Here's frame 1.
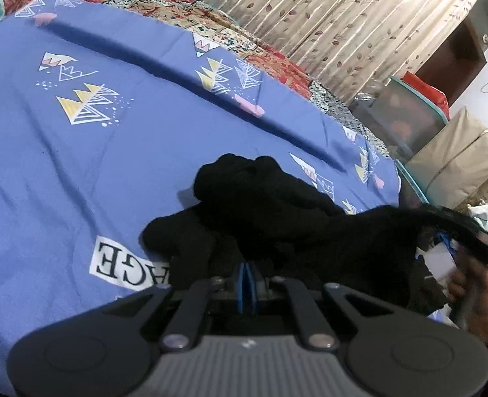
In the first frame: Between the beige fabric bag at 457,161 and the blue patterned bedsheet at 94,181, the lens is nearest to the blue patterned bedsheet.
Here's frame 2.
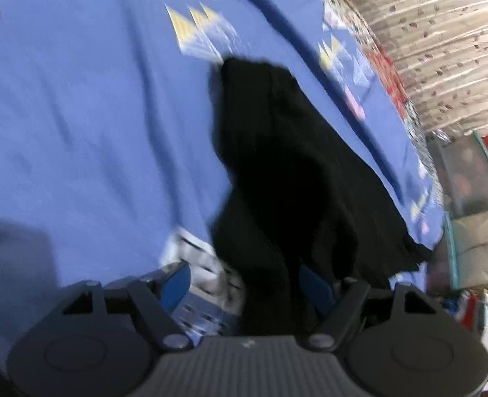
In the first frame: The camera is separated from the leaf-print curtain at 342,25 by 1.06 m.
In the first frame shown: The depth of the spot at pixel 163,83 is 0.46 m.
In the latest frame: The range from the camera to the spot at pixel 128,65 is 0.15 m.
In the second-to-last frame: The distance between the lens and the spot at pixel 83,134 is 0.24 m.
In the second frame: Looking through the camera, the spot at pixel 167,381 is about 0.04 m away.
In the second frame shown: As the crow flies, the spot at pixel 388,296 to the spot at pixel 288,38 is 0.47 m.
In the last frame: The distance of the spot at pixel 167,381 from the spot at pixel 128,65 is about 0.19 m.
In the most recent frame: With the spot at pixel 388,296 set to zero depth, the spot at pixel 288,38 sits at 0.32 m.
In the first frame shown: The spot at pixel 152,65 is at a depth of 0.45 m.
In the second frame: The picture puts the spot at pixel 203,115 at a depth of 0.19 m.
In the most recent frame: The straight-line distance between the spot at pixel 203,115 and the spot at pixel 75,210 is 0.12 m.
